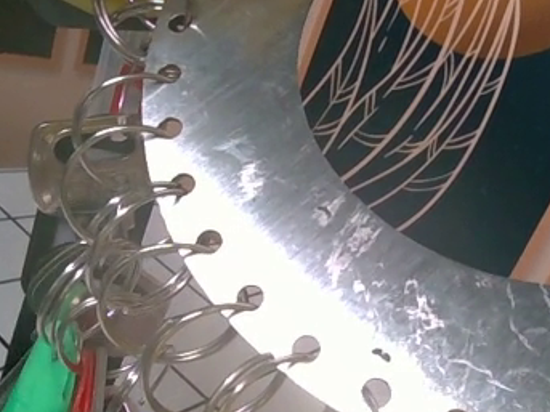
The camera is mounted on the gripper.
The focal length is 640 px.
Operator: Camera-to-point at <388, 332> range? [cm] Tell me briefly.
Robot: Looks like 8.7 cm.
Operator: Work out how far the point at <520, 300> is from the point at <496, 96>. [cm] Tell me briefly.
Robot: About 54.1 cm, straight-line.
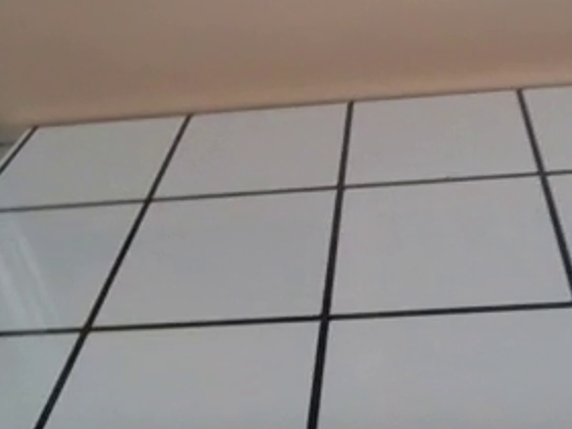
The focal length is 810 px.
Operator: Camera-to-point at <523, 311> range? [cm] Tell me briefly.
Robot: Looks like 30.5 cm.
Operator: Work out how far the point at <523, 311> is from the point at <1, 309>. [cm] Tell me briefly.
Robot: About 22.3 cm, straight-line.
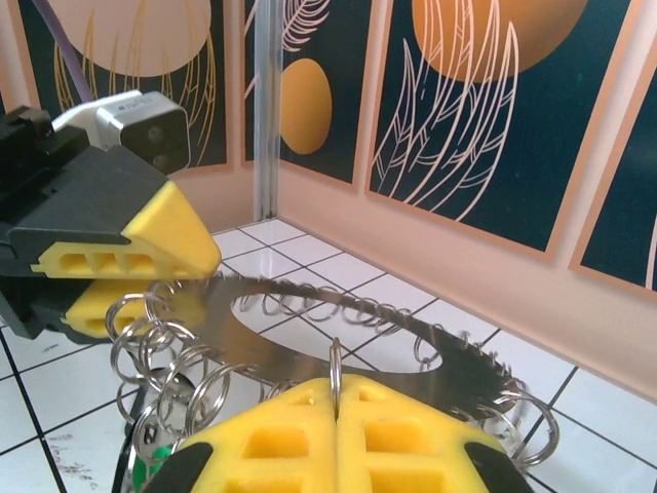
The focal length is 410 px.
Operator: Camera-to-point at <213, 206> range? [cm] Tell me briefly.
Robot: Looks like 84.3 cm.
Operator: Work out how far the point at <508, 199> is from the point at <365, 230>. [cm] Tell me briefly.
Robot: About 26.9 cm, straight-line.
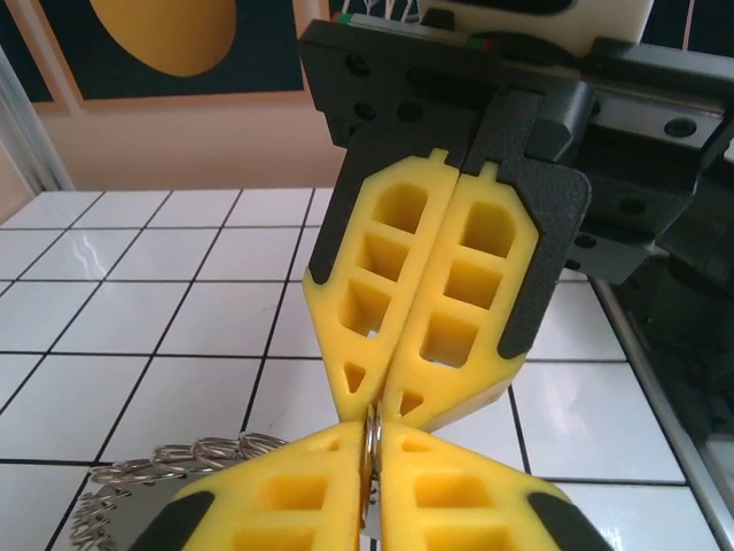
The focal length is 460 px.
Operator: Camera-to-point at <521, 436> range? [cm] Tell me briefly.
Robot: Looks like 31.8 cm.
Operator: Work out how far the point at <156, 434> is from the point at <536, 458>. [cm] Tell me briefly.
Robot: About 27.2 cm, straight-line.
